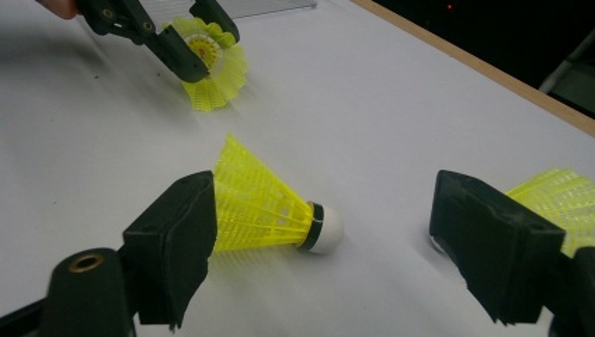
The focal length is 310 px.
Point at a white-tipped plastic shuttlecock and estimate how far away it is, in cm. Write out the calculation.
Pixel: (211, 44)
Edge pixels: (204, 23), (221, 106)
Size in pixels = sqrt((221 - 204)^2 + (106 - 23)^2) = 85 px
Physical size ≈ 6.1 cm
Distance = focal length * physical size / size in pixels = 310 * 6.1 / 85 = 22.2 cm
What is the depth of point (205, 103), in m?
0.244
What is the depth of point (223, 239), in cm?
13.6
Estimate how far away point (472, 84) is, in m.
0.353
